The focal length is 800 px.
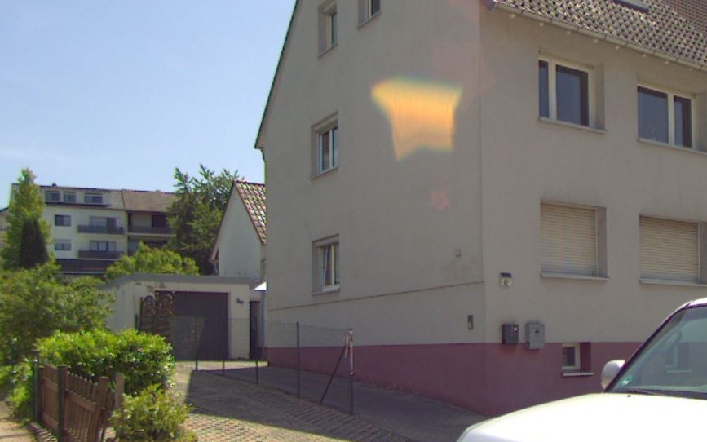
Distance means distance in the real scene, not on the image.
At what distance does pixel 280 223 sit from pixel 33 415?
11.4 meters

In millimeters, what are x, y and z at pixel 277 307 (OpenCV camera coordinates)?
(-1995, 2195, 21375)

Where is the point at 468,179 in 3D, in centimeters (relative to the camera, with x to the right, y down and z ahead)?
(200, -69, 1401)

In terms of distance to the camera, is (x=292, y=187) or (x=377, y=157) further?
(x=292, y=187)

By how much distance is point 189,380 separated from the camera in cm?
1554

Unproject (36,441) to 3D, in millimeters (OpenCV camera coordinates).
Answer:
(-3487, 2339, 8928)

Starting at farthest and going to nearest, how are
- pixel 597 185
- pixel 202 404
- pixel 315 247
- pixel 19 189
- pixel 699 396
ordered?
1. pixel 19 189
2. pixel 315 247
3. pixel 597 185
4. pixel 202 404
5. pixel 699 396

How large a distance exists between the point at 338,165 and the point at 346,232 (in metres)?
1.55

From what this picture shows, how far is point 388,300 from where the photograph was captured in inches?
642

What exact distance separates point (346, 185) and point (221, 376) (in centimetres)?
488

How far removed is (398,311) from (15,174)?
248ft

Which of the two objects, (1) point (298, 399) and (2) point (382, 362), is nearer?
(1) point (298, 399)

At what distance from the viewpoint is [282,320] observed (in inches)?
828

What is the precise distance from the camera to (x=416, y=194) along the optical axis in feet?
50.9

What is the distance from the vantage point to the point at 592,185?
49.9ft

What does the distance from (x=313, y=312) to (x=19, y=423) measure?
9.89 m

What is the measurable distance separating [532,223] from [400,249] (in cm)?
282

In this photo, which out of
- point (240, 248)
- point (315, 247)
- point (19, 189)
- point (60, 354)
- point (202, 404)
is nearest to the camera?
point (60, 354)

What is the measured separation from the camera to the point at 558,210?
594 inches

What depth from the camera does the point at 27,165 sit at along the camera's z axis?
84.0m

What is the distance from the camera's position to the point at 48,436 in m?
9.42

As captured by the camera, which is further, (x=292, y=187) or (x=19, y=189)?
(x=19, y=189)

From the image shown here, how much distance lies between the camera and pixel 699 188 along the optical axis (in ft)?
55.6
